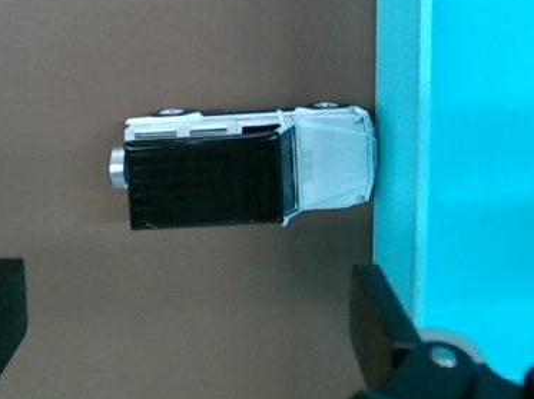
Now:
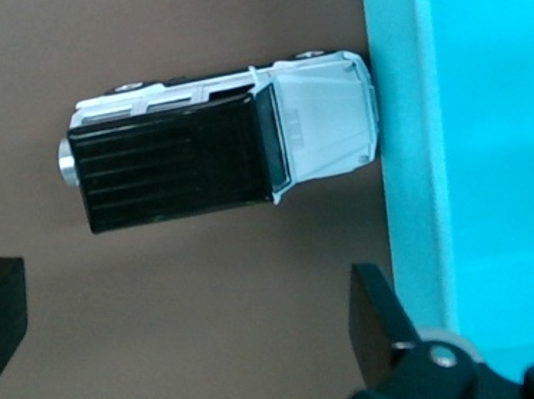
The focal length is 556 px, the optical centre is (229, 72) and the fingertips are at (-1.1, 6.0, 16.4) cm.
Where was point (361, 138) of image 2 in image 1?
[360, 180]
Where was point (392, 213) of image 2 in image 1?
[377, 247]
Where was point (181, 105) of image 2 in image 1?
[219, 134]
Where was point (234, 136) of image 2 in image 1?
[259, 165]
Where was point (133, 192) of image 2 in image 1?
[171, 200]
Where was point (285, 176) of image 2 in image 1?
[294, 204]
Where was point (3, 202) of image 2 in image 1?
[49, 195]
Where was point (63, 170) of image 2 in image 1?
[112, 175]
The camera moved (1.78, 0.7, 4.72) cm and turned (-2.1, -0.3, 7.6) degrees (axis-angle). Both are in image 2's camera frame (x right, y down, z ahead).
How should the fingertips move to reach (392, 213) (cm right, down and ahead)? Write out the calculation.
Match in image 1: (377, 247)
Lens distortion: small
Corrected for the turn = (377, 247) rotated by (2.1, 0.3, -7.6) degrees = (399, 204)
Parallax in y = 204 - 213 = -9 px, too small to triangulate
Depth by eye: about 24.1 cm
Right of the camera = (x - centre x) * depth / focal length = (392 - 229) * 24.1 / 556 = 7.1 cm
Down from the camera = (y - centre y) * depth / focal length = (213 - 72) * 24.1 / 556 = 6.1 cm
From the fingertips = (right, down, depth) - fingertips = (7.1, 6.1, 24.1) - (-1.1, 6.0, 16.4) = (8.2, 0.1, 7.7) cm
Between the fingers? no
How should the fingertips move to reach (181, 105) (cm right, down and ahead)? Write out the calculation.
Match in image 1: (219, 134)
Lens distortion: small
Corrected for the turn = (219, 134) rotated by (2.1, 0.3, -7.6) degrees = (229, 114)
Parallax in x = 229 - 181 = 48 px
Pixels from centre = 229 - 229 = 0 px
Depth = (focal length * move right - pixels from centre * move ahead) / parallax = (556 * 1.78 - 0 * 4.72) / 48 = (989.68 - 0) / 48 = 989.68 / 48 = 20.6 cm
Right of the camera = (x - centre x) * depth / focal length = (181 - 229) * 20.6 / 556 = -1.8 cm
Down from the camera = (y - centre y) * depth / focal length = (105 - 72) * 20.6 / 556 = 1.2 cm
From the fingertips = (right, down, depth) - fingertips = (-1.8, 1.2, 20.6) - (-1.1, 6.0, 16.4) = (-0.7, -4.8, 4.2) cm
Between the fingers? no
